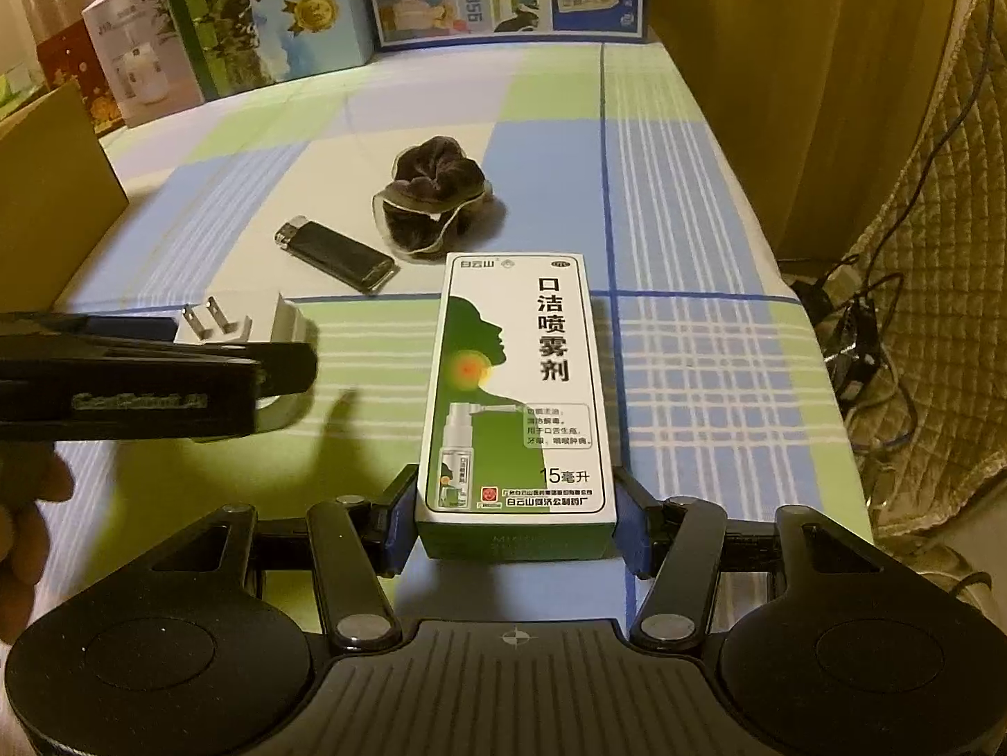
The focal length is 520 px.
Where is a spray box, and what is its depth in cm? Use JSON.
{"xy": [517, 387], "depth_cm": 14.6}
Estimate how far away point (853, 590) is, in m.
0.06
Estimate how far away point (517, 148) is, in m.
0.32
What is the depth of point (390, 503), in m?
0.11
